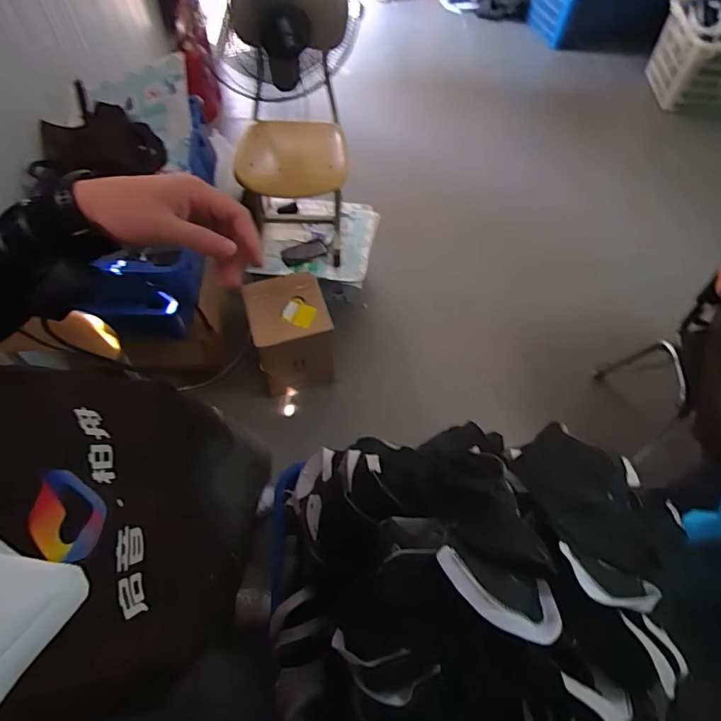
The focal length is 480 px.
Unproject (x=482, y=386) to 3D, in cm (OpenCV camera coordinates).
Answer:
(53.8, 11.4, 211.3)

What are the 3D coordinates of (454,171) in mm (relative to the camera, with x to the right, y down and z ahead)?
(452, -909, 2311)

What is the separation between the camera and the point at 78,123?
1.433 meters

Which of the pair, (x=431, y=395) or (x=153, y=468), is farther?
(x=431, y=395)

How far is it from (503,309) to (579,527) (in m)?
1.542

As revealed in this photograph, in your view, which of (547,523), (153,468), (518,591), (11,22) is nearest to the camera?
(153,468)

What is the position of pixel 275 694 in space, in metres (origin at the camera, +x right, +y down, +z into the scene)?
(-0.172, 0.671, 0.964)

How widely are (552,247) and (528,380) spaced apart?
62.0cm

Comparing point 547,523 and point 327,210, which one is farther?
point 327,210

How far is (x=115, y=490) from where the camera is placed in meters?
0.440

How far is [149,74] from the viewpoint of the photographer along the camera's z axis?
1.429 m

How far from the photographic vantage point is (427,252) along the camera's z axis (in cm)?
220.9

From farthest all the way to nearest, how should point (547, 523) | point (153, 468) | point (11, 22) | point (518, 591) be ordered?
point (11, 22)
point (547, 523)
point (518, 591)
point (153, 468)

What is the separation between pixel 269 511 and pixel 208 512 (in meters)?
0.948

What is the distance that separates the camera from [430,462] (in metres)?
0.928

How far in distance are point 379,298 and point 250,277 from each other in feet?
2.214

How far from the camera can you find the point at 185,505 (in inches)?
22.19

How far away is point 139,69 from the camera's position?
144.3 centimetres

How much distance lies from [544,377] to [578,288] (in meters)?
0.419

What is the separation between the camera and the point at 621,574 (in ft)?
2.340

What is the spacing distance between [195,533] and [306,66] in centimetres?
126.7

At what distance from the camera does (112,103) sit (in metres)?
1.432

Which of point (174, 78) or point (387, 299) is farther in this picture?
point (387, 299)
